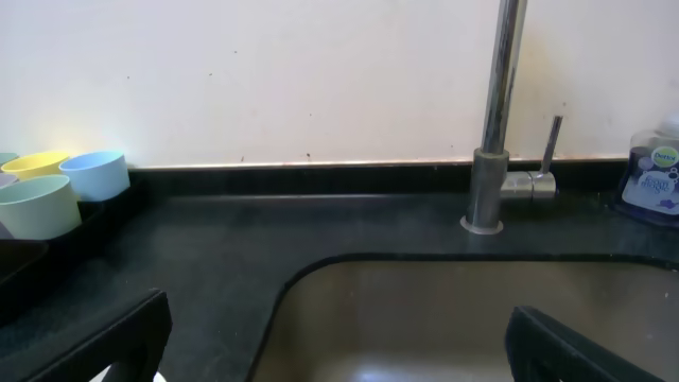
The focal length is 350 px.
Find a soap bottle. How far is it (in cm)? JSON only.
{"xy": [653, 174], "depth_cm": 43.5}
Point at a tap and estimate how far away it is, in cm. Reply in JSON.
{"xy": [490, 159], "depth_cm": 39.6}
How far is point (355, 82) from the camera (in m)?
0.484
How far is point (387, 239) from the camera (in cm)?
41.1
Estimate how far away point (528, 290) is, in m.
0.382
